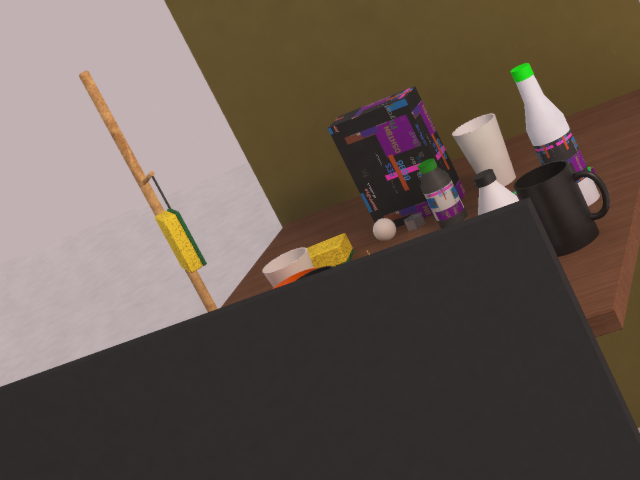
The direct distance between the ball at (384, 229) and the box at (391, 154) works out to 0.13 m.
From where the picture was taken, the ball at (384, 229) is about 2.39 m away.
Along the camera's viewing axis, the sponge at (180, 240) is 1.91 m out.
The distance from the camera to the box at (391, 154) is 2.40 m.
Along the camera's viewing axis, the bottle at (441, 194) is 2.30 m out.
